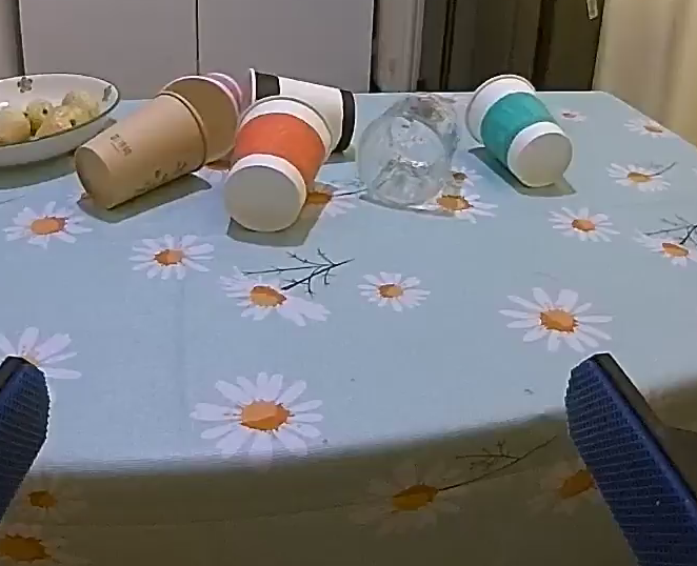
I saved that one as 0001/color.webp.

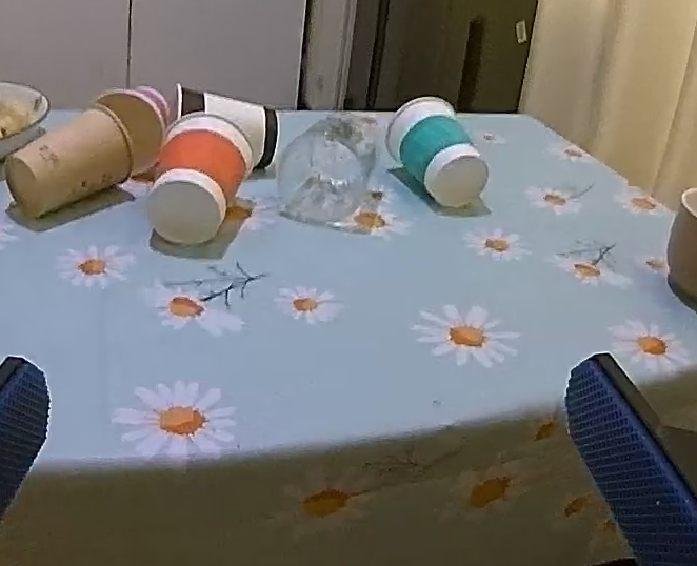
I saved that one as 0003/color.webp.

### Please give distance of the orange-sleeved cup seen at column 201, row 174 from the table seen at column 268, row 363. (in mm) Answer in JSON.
{"answer_mm": 153}

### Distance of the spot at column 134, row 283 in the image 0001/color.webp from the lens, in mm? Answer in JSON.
{"answer_mm": 387}

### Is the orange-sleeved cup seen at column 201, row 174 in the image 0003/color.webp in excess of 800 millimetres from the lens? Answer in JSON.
{"answer": false}

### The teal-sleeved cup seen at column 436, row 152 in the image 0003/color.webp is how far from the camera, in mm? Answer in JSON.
{"answer_mm": 546}

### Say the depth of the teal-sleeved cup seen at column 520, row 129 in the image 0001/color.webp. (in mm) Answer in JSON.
{"answer_mm": 513}

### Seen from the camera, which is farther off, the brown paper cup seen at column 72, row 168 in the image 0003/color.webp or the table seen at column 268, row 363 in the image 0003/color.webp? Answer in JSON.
{"answer": "brown paper cup"}

